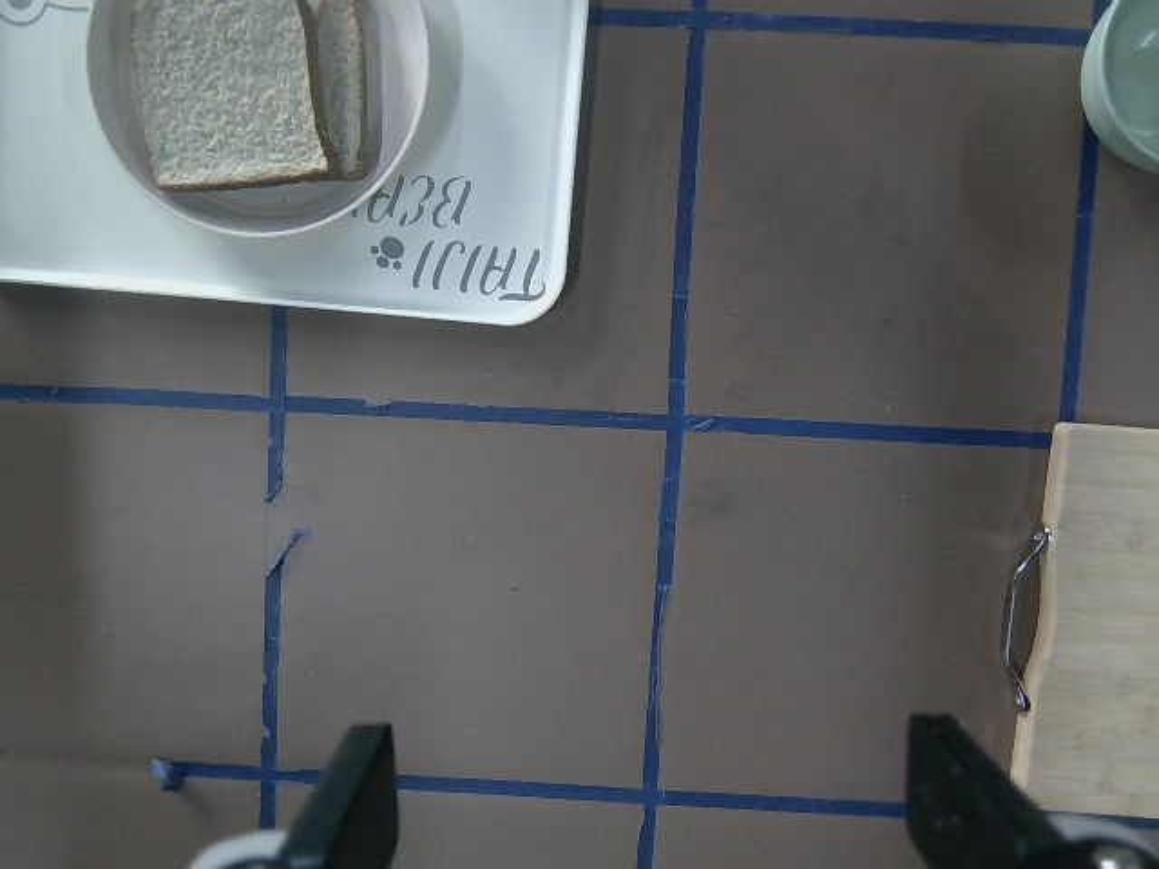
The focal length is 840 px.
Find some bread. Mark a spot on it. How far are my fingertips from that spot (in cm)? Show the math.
Where the fingertips would meet: pixel (646, 743), depth ≈ 16.0 cm
Bread: pixel (227, 91), depth ≈ 47.1 cm
Forward = object depth - fingertip depth = 47.1 - 16.0 = 31.1 cm
Right of the fingertips ≈ -21.6 cm
Down from the fingertips ≈ -25.1 cm
Total distance = √(forward² + right² + down²) = √(31.1² + (-21.6)² + (-25.1)²) = 45.4 cm
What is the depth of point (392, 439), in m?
0.509
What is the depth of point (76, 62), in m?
0.508
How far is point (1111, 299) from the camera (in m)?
0.497
